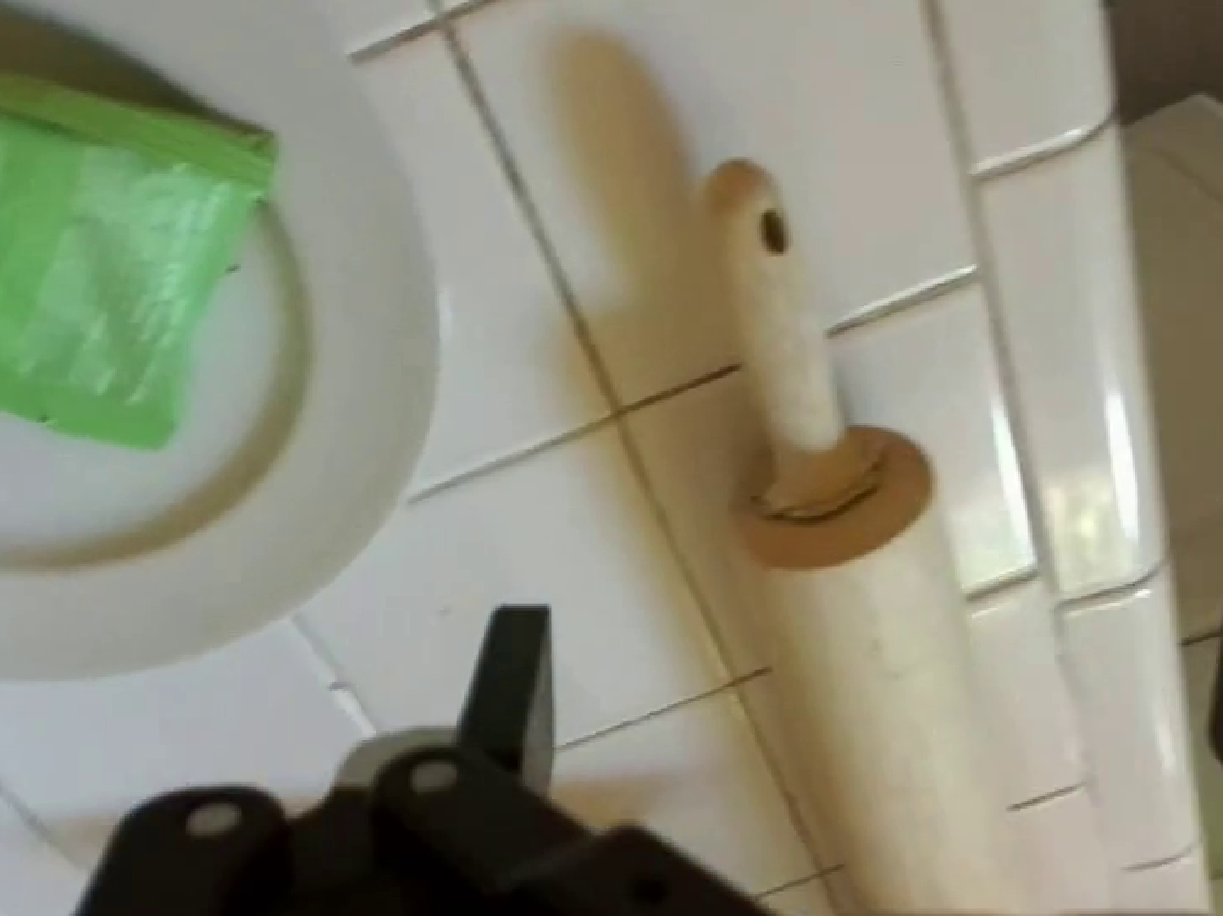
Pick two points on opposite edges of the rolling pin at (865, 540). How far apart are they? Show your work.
Actual size ≈ 5.2 cm
Endpoints: (753, 565), (945, 523)
Apparent size = √((945 − 753)² + (565 − 523)²) = 197 px
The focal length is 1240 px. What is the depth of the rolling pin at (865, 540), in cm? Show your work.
Distance = focal length × actual size / apparent size = 1240 × 5.2 / 197 = 32.7 cm
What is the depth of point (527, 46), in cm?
28.0
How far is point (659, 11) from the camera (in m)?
0.279
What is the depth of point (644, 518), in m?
0.359
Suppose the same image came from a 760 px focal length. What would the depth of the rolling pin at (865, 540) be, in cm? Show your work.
Distance = focal length × actual size / apparent size = 760 × 5.2 / 197 = 20.1 cm
